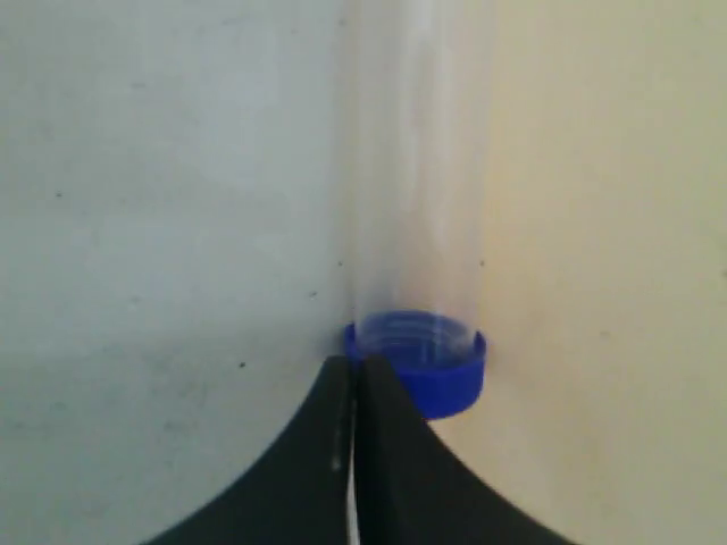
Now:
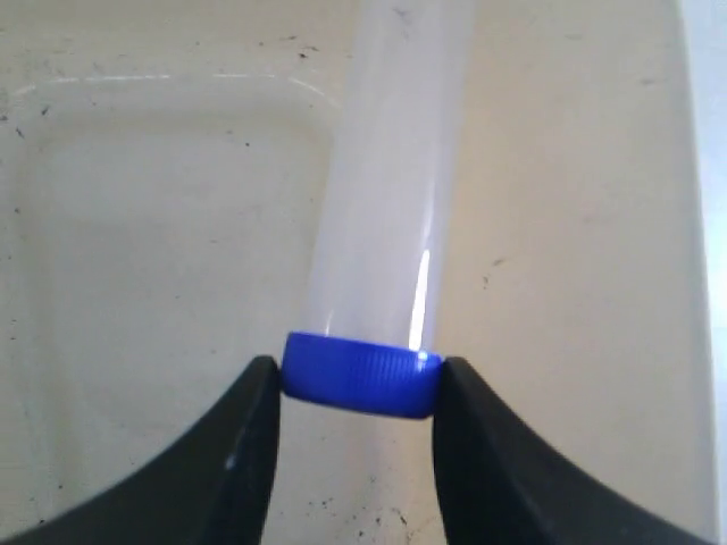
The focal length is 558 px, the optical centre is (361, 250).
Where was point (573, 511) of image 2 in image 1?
on the gripper
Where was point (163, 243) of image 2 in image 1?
out of view
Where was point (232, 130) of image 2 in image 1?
out of view
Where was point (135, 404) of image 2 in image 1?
[15, 246]
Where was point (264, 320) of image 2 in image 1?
[271, 103]
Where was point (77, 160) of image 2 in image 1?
out of view
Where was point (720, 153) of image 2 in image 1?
out of view
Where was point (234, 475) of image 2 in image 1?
on the gripper
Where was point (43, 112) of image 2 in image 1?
out of view
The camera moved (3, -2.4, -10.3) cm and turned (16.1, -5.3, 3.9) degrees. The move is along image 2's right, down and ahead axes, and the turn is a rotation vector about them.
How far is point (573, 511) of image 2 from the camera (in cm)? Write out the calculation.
Same point in image 1: it moves with the camera, so can't triangulate
Depth ≈ 6.6 cm
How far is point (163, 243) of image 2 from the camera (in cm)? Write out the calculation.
Same point in image 1: out of view, so can't triangulate
Depth ≈ 21.0 cm
